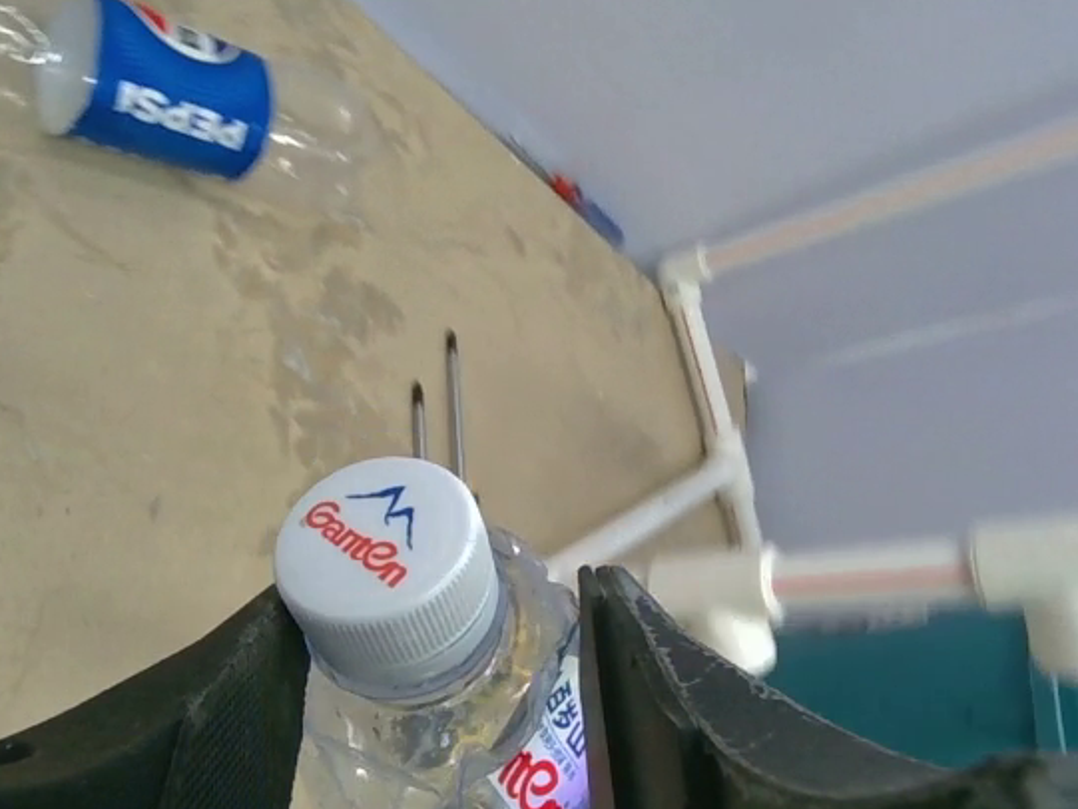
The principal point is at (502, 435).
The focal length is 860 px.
Q: where is the bottle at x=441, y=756 relative to the camera? answer as x, y, z in inches, using x right, y up, z backward.
A: (-0.4, -2.0, -5.4)
